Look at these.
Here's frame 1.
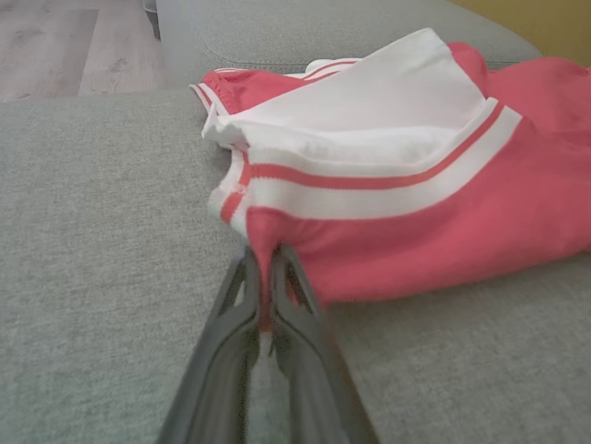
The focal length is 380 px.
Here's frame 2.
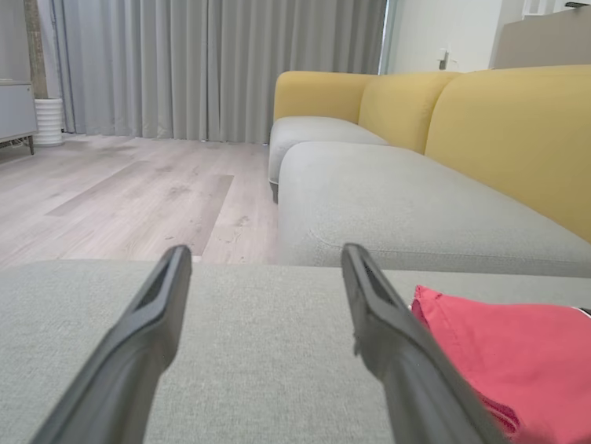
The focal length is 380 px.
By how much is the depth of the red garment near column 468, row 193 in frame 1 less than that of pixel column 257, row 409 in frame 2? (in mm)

102 mm.

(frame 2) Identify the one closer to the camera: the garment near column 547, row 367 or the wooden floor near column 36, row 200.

The garment.

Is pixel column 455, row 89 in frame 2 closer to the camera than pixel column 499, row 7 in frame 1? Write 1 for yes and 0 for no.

0

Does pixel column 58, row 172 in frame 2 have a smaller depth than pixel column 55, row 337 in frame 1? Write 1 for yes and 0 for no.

0

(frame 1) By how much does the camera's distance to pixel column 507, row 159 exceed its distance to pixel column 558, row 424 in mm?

Around 54 mm.

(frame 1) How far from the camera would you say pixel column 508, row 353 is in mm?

Around 121 mm.

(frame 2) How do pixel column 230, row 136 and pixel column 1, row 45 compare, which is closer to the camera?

Pixel column 1, row 45.

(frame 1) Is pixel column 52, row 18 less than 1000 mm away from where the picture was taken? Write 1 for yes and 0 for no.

0

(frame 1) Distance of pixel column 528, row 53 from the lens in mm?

Around 593 mm.

